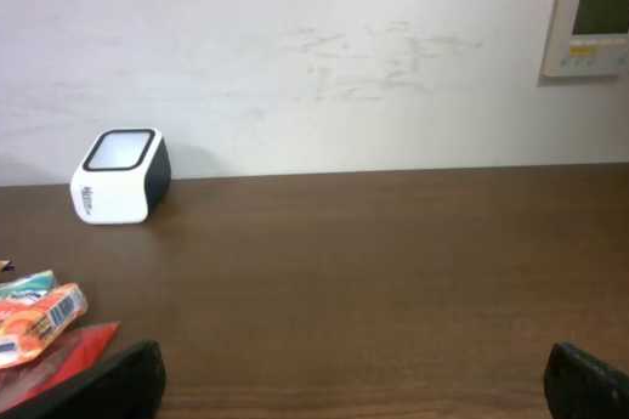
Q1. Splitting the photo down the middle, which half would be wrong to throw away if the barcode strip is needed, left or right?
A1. left

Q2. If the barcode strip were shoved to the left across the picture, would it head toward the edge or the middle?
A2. the edge

